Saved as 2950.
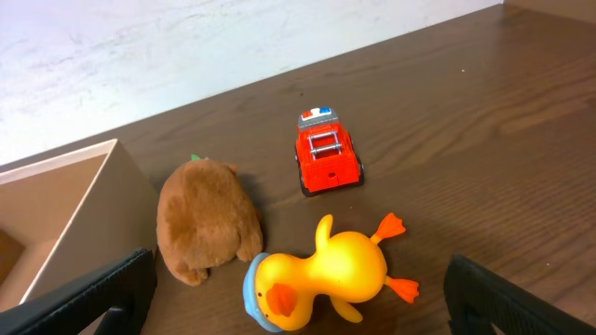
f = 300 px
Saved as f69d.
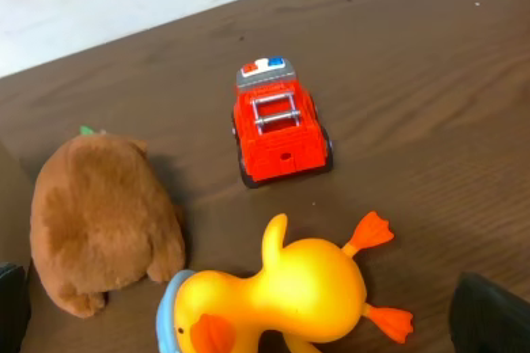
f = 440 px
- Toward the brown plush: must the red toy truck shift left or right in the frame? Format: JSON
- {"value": "left"}
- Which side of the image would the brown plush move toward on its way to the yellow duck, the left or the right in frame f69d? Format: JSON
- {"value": "right"}
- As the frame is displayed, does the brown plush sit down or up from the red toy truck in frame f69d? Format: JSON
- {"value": "down"}
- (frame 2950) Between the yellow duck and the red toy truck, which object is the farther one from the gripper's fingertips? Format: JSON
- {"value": "red toy truck"}
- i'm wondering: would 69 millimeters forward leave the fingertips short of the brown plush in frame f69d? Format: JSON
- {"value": true}
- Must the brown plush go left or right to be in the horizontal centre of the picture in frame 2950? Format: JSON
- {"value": "right"}
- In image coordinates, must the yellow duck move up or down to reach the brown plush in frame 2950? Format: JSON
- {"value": "up"}
